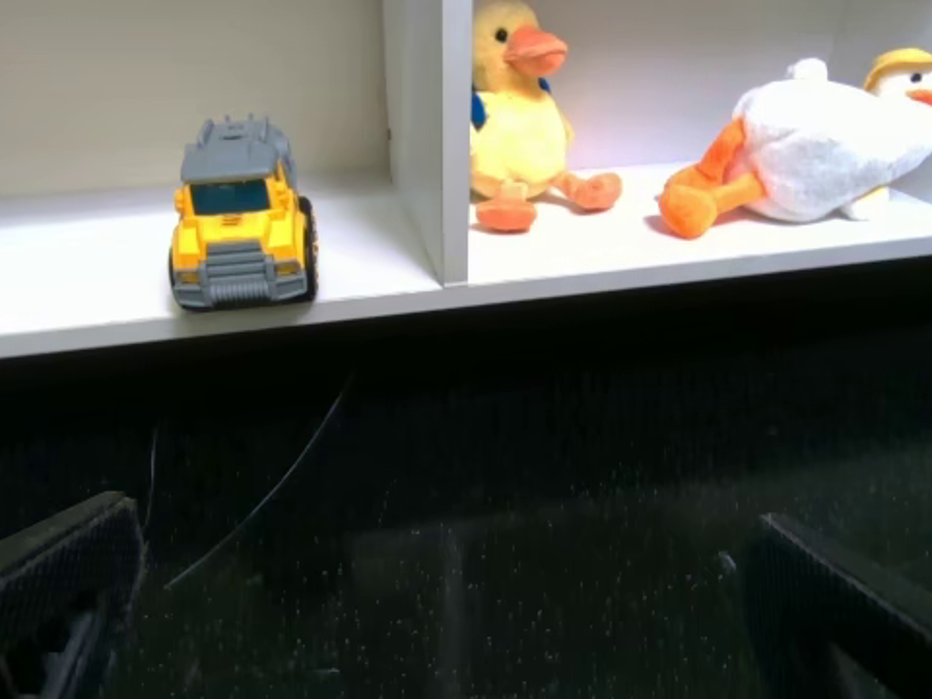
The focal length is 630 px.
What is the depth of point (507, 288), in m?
0.306
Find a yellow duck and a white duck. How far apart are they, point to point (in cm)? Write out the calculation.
Yellow duck: pixel (519, 129), depth ≈ 35.5 cm
White duck: pixel (812, 152), depth ≈ 32.4 cm
Offset in the image plane ≈ 14.9 cm
Depth offset = 35.5 - 32.4 = 3.1 cm
Distance = √(offset in the image plane² + depth offset²) = √(14.9² + 3.1²) = 15.2 cm
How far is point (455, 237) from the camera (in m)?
0.297
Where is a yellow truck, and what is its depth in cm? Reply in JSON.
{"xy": [247, 233], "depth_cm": 25.9}
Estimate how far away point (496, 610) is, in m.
0.263
